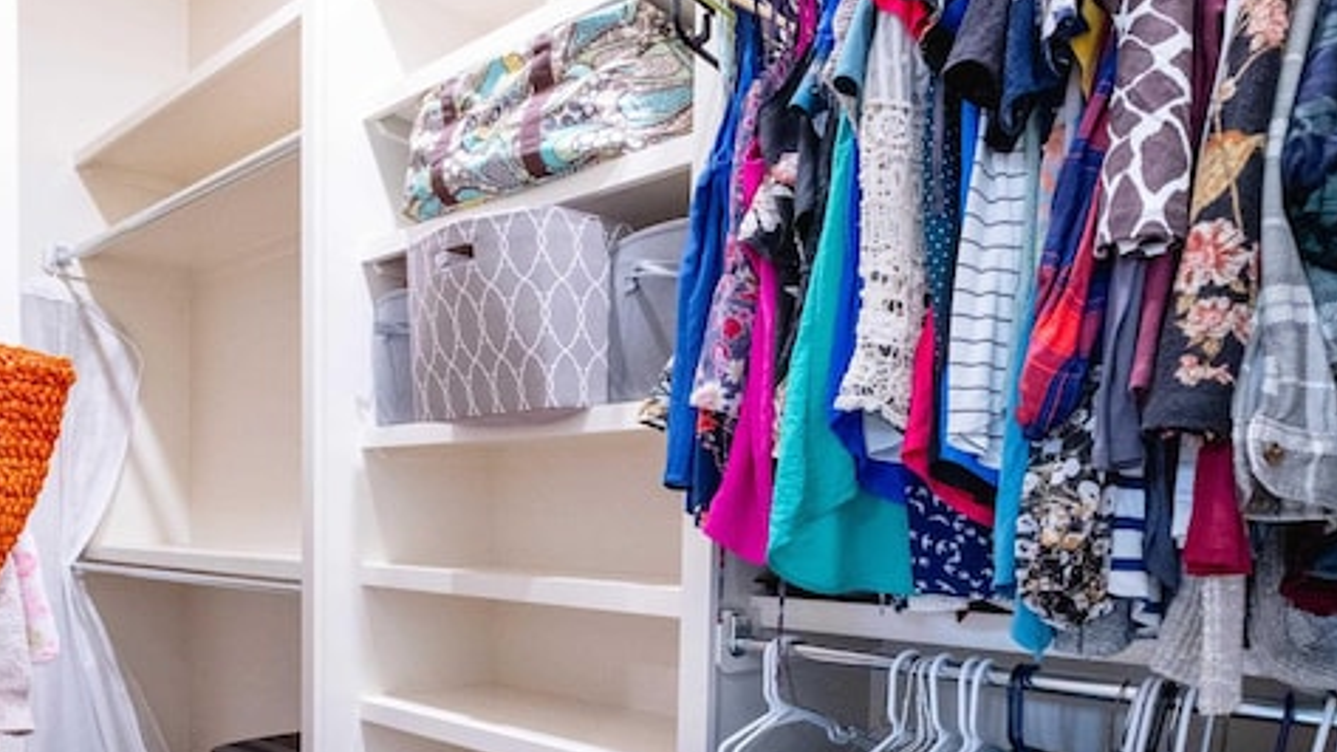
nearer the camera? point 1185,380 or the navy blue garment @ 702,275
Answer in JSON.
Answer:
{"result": "point 1185,380"}
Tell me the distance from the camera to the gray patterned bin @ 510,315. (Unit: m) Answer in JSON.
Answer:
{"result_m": 1.8}
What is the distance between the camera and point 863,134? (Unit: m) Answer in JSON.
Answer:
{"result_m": 1.3}
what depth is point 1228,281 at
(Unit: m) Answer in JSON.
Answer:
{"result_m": 1.0}
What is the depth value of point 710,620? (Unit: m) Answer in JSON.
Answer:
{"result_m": 1.6}
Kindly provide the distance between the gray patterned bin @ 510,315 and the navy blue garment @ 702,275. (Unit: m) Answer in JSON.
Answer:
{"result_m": 0.4}
